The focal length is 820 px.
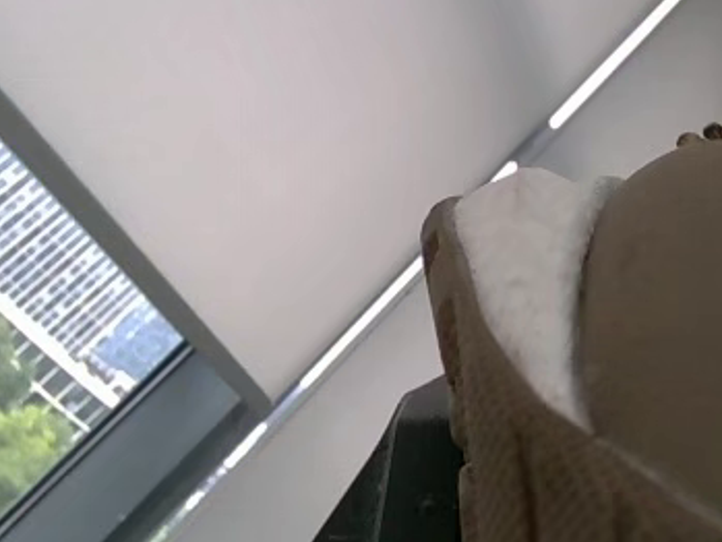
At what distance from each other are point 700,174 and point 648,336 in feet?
0.07

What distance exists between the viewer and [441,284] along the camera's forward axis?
75 millimetres

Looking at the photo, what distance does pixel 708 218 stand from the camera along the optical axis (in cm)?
7.0

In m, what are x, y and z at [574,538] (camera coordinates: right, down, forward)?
(0.016, 0.020, 0.059)

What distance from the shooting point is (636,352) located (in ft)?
0.21

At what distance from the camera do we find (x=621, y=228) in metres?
0.07

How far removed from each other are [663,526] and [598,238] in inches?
1.20

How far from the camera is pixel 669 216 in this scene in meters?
0.07

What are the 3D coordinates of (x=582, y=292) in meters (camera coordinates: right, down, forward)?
(0.019, 0.002, 0.070)

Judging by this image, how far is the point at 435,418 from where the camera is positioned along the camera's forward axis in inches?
3.09

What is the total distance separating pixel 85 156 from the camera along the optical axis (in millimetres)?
981

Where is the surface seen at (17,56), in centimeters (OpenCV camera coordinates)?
(-35.0, -22.0, 91.7)

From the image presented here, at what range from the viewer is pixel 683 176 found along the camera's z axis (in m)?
0.08

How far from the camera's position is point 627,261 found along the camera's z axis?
0.07 m
